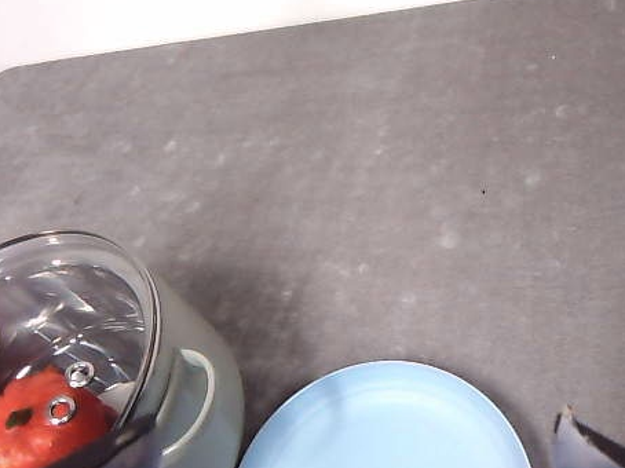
The gripper needs to line up with the pumpkin; what side-to-side move does that take?
[a] left: 203 millimetres
[b] right: 203 millimetres
[a]
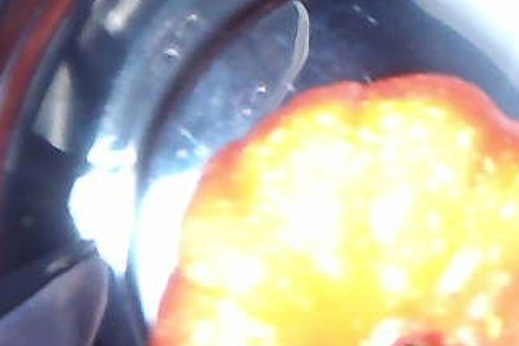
The gripper needs to line up with the orange pumpkin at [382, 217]; what side-to-side move does that take?
right: 3 millimetres
